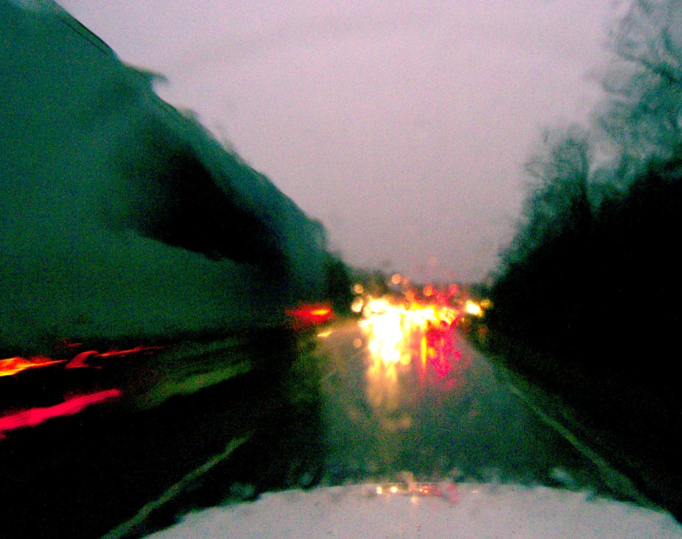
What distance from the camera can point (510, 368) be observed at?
11088mm

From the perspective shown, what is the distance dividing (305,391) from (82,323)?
488cm

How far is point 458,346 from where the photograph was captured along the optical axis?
70.2 m

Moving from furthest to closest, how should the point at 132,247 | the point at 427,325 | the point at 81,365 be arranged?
the point at 427,325 → the point at 132,247 → the point at 81,365

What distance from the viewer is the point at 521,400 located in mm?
7247

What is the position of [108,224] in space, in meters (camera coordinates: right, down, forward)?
(-2.16, -0.40, 4.98)

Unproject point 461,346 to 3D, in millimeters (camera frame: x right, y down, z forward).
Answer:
(18971, 11741, 70137)

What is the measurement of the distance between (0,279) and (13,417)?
1012 mm

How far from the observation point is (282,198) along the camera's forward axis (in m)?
10.6

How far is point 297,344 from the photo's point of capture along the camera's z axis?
11849mm

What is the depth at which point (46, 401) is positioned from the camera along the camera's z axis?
397 centimetres

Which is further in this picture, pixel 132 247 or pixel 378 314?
pixel 378 314

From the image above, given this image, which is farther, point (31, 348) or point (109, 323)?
point (109, 323)

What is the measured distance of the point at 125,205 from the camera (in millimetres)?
5231

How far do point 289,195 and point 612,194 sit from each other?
52.3 ft

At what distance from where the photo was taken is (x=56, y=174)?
171 inches

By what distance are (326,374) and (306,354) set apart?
2.41 meters

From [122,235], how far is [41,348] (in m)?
1.40

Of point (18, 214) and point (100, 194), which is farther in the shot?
point (100, 194)

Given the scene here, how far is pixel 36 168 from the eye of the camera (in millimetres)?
4154

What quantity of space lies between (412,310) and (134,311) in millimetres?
72865

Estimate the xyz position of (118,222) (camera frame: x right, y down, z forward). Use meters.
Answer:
(-2.14, -0.44, 5.14)

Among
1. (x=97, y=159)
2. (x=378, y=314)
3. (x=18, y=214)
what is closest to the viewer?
(x=18, y=214)
